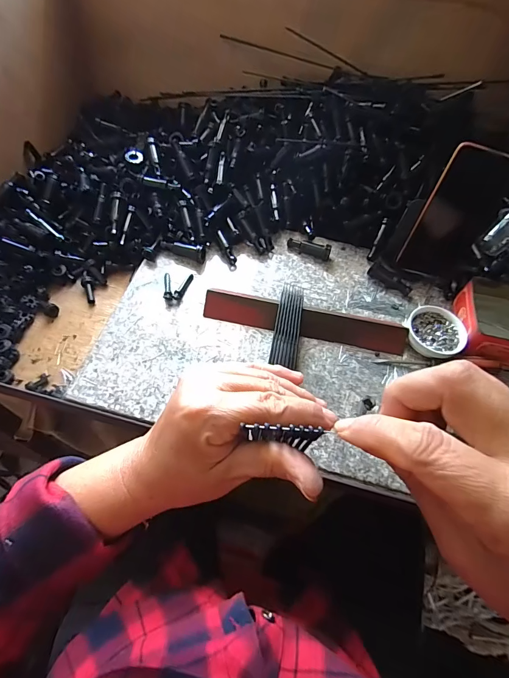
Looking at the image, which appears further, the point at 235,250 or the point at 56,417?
the point at 56,417

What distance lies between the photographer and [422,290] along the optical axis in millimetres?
524

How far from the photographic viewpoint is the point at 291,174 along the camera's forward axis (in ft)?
1.842

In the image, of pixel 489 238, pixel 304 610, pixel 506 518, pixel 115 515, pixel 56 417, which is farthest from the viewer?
pixel 56 417

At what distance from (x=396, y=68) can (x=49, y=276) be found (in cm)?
65.4

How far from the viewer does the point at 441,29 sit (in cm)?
55.1

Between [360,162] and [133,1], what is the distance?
21.48 inches

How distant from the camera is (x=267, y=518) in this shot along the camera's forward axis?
3.022 ft

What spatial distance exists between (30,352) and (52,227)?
18.9cm

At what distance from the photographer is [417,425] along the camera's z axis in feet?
0.451

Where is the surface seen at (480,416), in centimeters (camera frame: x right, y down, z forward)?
(8.4, 2.9, 13.1)

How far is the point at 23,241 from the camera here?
0.487 m

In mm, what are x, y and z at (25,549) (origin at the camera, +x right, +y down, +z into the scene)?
(-136, 125, 210)

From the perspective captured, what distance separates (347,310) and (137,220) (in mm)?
334

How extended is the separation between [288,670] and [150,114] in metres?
0.839

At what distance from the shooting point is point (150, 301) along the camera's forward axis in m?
0.475

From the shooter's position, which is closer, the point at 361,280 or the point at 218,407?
the point at 218,407

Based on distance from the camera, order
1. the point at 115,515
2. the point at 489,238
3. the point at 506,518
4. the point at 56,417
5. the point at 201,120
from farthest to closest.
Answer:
the point at 56,417
the point at 201,120
the point at 489,238
the point at 115,515
the point at 506,518

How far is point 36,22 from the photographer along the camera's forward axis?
0.539 meters

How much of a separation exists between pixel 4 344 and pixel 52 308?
0.245 ft

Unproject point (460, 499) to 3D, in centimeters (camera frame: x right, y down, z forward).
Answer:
(7.2, 5.6, 12.3)

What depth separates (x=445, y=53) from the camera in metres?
0.571

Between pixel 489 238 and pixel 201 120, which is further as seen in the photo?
pixel 201 120
